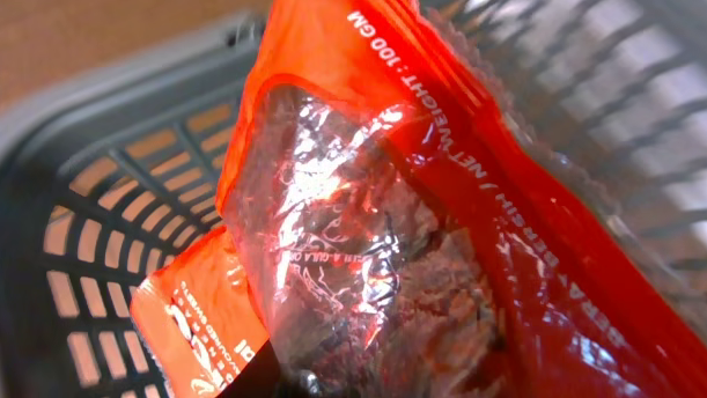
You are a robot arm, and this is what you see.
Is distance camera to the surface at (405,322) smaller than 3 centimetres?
no

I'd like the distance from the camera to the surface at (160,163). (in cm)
roughly 24.0 centimetres

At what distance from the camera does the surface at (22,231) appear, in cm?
roughly 17.4 centimetres

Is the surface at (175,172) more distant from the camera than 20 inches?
no

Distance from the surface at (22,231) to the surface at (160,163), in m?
roughly 0.082 metres

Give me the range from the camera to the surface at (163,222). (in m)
roughly 0.286 metres

